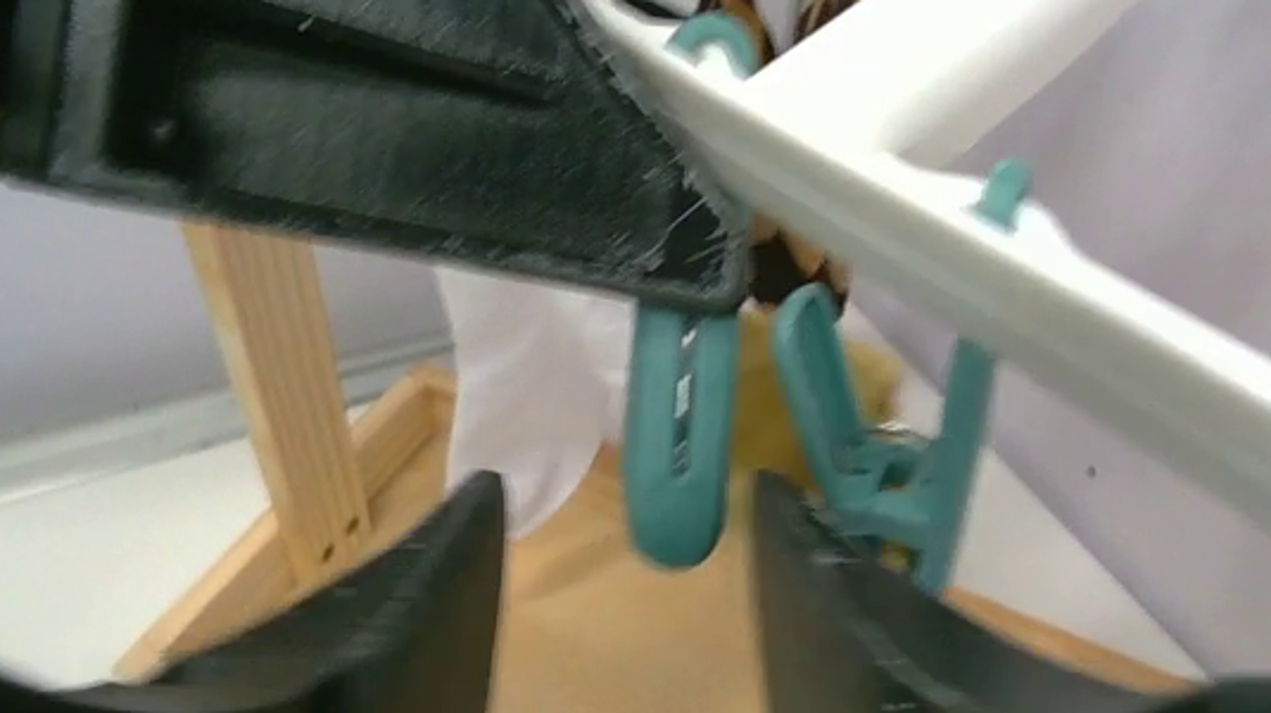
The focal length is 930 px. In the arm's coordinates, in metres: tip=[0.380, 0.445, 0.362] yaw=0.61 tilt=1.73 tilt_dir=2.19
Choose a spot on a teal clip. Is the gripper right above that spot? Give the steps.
Teal clip: at (683, 381)
Where the gripper would land: (629, 493)
Offset right in the image ≈ 0.005 m
Offset up in the image ≈ -0.001 m
Image right, in the arm's axes = (cos(yaw), sin(yaw)) = (cos(0.61), sin(0.61)) = (0.820, 0.573)
Image up, in the arm's axes = (-sin(yaw), cos(yaw)) = (-0.573, 0.820)
Move = offset right × image right + offset up × image up = 0.005 × (0.820, 0.573) + (-0.001) × (-0.573, 0.820) = (0.005, 0.002) m
Goal = tip + move = (0.380, 0.445) + (0.005, 0.002) = (0.385, 0.447) m
Distance to move = √(0.005² + 0.002²) = 0.005 m
Lined up (within 0.02 m)? 0.005 < 0.02, so yes
